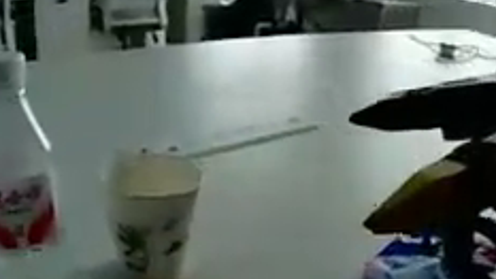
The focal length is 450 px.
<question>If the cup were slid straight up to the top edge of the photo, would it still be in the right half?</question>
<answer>No.</answer>
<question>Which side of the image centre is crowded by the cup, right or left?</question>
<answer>Left.</answer>
